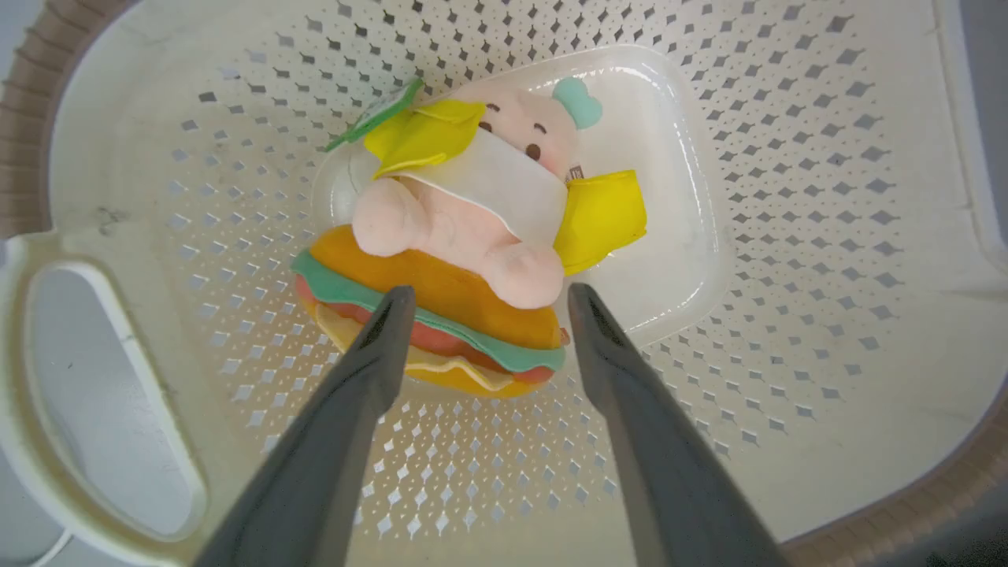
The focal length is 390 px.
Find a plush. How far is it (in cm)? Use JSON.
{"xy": [463, 199], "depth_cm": 17.7}
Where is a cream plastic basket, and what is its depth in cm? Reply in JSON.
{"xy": [179, 99], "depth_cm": 13.9}
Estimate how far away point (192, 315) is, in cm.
15.0
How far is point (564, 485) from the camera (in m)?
0.17
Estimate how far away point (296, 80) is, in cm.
16.9
